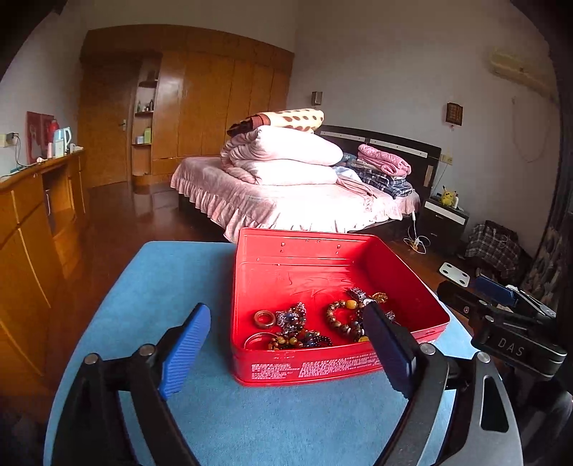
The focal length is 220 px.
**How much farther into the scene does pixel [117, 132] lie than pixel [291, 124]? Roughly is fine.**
125cm

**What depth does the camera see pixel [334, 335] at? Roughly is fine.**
26cm

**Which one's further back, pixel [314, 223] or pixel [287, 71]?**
pixel [287, 71]

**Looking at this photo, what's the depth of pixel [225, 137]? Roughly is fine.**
309cm

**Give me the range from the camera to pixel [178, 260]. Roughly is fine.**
35cm

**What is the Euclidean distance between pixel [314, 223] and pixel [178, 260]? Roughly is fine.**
79cm

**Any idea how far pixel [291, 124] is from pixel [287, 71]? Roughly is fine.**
317cm

